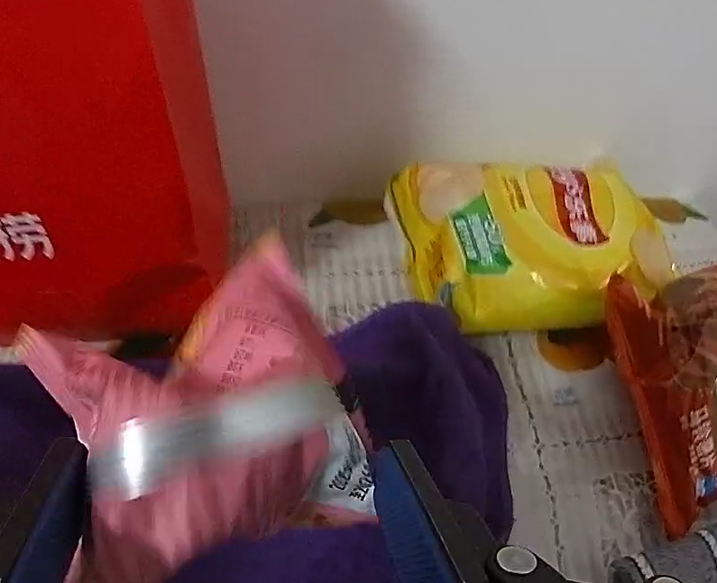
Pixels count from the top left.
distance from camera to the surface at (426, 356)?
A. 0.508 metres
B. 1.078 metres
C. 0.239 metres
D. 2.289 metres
C
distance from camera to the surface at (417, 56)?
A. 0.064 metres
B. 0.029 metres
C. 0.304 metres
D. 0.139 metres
C
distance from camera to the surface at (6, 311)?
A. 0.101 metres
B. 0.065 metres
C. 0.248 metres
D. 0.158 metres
C
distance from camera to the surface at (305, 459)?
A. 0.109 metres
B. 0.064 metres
A
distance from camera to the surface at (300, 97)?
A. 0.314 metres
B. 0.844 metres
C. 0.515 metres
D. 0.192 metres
A
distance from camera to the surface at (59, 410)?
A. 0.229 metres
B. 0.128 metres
A
